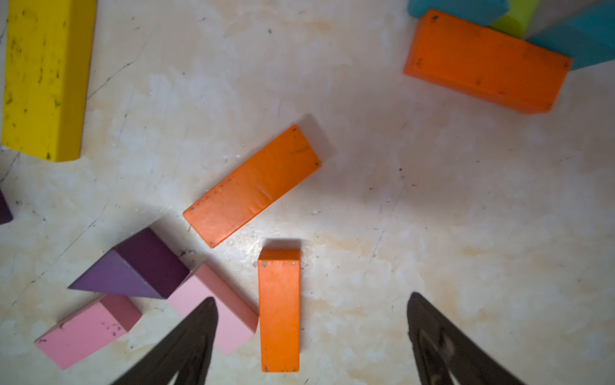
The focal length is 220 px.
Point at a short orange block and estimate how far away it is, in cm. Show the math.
Location: (278, 262)
Endpoints: (259, 310), (299, 310)
Apparent size = 299 - 259 = 40 px
Physical size ≈ 2.8 cm
Distance from the camera = focal length * physical size / apparent size = 220 * 2.8 / 40 = 15.4 cm
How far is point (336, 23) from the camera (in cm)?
13.1
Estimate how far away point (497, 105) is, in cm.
14.5
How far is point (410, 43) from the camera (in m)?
0.13
